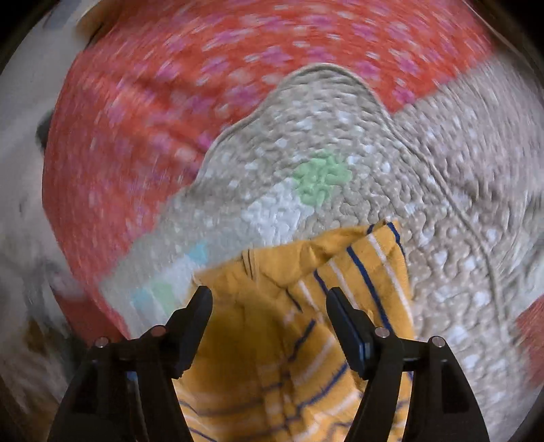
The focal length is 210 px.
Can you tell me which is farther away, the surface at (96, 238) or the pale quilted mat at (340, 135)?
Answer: Comparing the pale quilted mat at (340, 135) and the surface at (96, 238), the more distant object is the surface at (96, 238).
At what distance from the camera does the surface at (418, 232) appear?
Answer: The range from the camera to the surface at (418, 232) is 163 mm.
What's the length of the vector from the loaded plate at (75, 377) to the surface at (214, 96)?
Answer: I can't find the loaded plate in this picture.
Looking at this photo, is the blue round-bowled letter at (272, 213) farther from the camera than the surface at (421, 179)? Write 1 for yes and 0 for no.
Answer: I'd need a view that shows the blue round-bowled letter, and this one doesn't.
